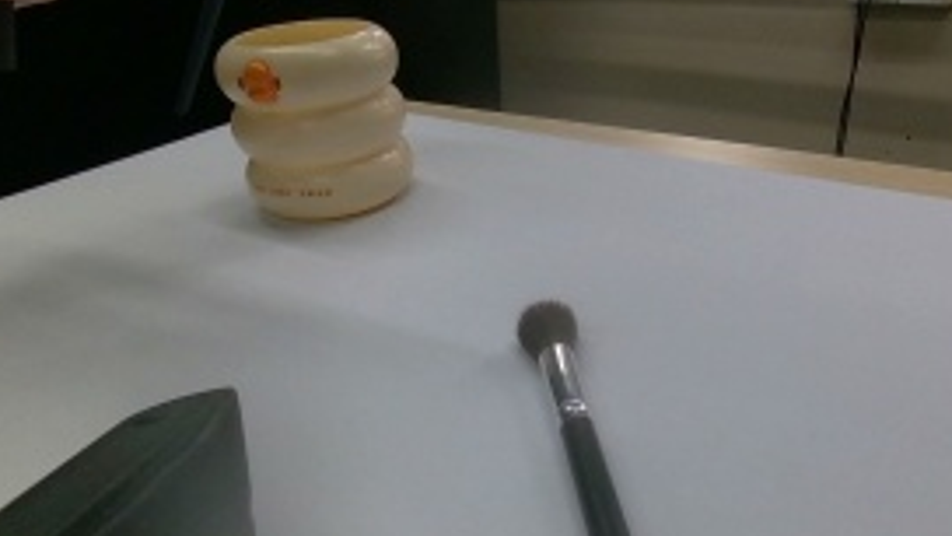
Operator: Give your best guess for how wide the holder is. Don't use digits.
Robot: Four inches
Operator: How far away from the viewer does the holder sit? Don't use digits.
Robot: Seventeen inches
